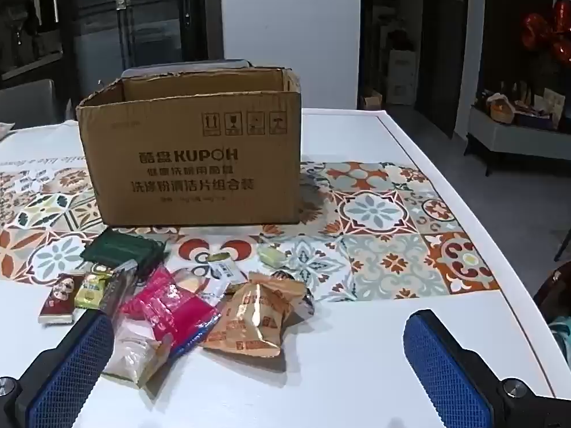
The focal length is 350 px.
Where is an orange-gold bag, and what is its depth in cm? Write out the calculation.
Position in the image: (255, 314)
Opposite edges: (239, 353), (271, 277)
Size in pixels = √((271 − 239)² + (353 − 277)²) = 82 px
True size ≈ 6.2 cm
Depth = focal length × true size / size in pixels = 350 × 6.2 / 82 = 26.5 cm
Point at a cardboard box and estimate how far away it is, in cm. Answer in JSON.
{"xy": [204, 146], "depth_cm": 34.4}
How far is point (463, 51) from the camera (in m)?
2.26
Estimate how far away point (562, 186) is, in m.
1.91
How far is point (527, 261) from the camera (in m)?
1.32
